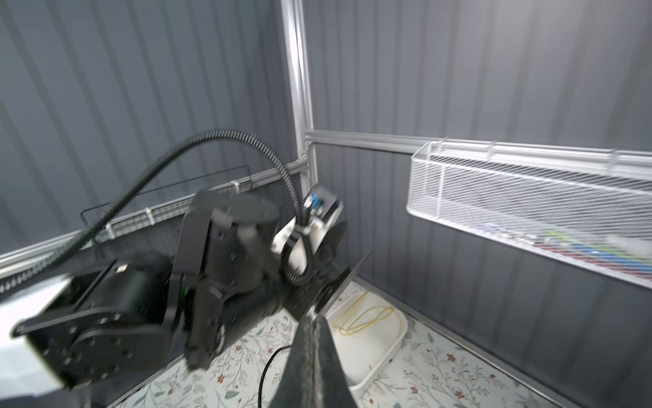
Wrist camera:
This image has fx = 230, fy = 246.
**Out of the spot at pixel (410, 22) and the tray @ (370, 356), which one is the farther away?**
The tray @ (370, 356), it's more distant.

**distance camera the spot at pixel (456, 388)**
Estimated at 49.3 centimeters.

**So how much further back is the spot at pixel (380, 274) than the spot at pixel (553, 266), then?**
Roughly 33.9 centimeters farther from the camera.

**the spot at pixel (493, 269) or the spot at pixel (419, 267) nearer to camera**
Closer: the spot at pixel (493, 269)

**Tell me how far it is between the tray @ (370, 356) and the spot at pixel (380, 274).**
About 25.0 centimeters apart.

